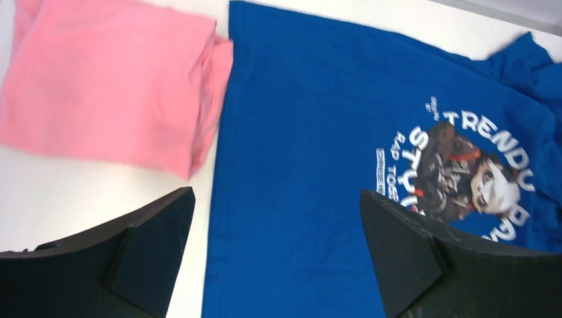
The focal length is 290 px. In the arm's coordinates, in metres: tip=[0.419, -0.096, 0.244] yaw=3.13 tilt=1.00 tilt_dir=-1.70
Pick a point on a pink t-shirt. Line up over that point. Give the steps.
Pink t-shirt: at (112, 96)
Where the gripper would land: (244, 193)
Error right in the picture ≈ -0.156 m
Error up in the picture ≈ 0.112 m
Picture right, in the arm's axes = (cos(yaw), sin(yaw)) = (cos(3.13), sin(3.13)) = (-1.000, 0.012)
Picture up, in the arm's axes = (-sin(yaw), cos(yaw)) = (-0.012, -1.000)
Move = error right × picture right + error up × picture up = -0.156 × (-1.000, 0.012) + 0.112 × (-0.012, -1.000) = (0.155, -0.114) m
Goal = tip + move = (0.419, -0.096) + (0.155, -0.114) = (0.574, -0.210) m
Distance to move = √(0.155² + (-0.114)²) = 0.192 m
Already lined up (within 0.02 m)? 0.192 ≥ 0.02, so no
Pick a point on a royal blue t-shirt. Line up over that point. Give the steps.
Royal blue t-shirt: at (364, 110)
Where the gripper would land: (244, 193)
Error right in the picture ≈ 0.169 m
Error up in the picture ≈ 0.118 m
Picture right, in the arm's axes = (cos(yaw), sin(yaw)) = (cos(3.13), sin(3.13)) = (-1.000, 0.012)
Picture up, in the arm's axes = (-sin(yaw), cos(yaw)) = (-0.012, -1.000)
Move = error right × picture right + error up × picture up = 0.169 × (-1.000, 0.012) + 0.118 × (-0.012, -1.000) = (-0.170, -0.116) m
Goal = tip + move = (0.419, -0.096) + (-0.170, -0.116) = (0.249, -0.212) m
Distance to move = √((-0.170)² + (-0.116)²) = 0.206 m
Already lined up (within 0.02 m)? 0.206 ≥ 0.02, so no
